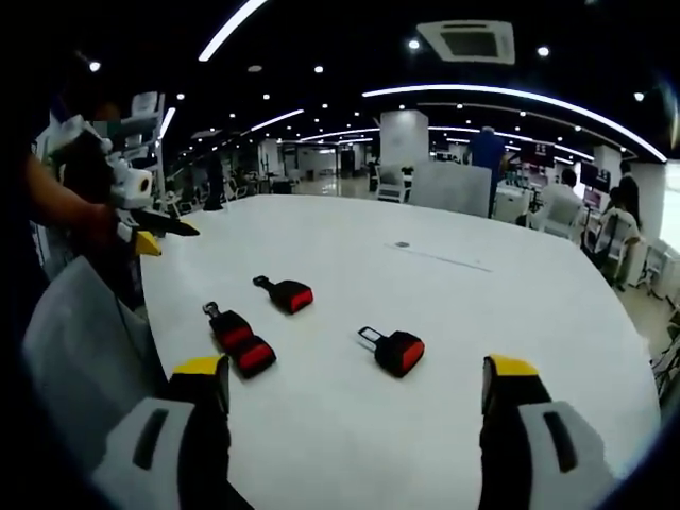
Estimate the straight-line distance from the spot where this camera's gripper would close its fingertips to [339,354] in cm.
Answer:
15.2

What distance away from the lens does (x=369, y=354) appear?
264mm

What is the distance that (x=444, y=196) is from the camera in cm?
109.2

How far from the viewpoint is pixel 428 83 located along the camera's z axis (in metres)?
3.107

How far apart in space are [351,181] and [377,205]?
16.162 ft

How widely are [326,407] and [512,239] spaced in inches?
31.92

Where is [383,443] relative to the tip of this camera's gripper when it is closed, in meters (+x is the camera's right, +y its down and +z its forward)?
(0.028, 0.106, 0.029)

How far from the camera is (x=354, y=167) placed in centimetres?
571.8

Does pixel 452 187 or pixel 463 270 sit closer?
pixel 463 270

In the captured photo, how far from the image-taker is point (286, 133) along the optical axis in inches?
220.58

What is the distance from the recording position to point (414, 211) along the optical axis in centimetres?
99.0

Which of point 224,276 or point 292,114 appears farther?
point 292,114

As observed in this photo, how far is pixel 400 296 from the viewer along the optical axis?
379 millimetres

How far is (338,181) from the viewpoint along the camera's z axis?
5781 mm

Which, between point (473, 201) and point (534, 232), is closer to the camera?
point (534, 232)

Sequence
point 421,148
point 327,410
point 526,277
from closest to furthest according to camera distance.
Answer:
1. point 327,410
2. point 526,277
3. point 421,148

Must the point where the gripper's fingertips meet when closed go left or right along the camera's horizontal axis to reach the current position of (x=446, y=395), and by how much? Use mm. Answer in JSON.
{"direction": "right", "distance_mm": 103}

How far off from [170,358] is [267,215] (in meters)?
0.887

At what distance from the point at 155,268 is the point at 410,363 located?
0.725 m

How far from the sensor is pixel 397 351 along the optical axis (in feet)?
0.757

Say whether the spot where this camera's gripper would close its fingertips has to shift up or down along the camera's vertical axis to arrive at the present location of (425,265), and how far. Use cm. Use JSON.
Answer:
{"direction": "up", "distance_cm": 5.3}

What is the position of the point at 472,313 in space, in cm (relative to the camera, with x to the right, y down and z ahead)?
(20.2, 8.6, 32.0)

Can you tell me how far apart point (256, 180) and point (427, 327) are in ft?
18.963

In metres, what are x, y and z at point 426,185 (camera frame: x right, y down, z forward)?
(0.435, -0.422, 1.150)

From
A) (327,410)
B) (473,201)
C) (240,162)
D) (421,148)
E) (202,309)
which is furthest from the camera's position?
(240,162)

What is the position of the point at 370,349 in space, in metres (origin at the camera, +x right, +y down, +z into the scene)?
(0.028, 0.113, 0.272)

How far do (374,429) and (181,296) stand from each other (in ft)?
1.441
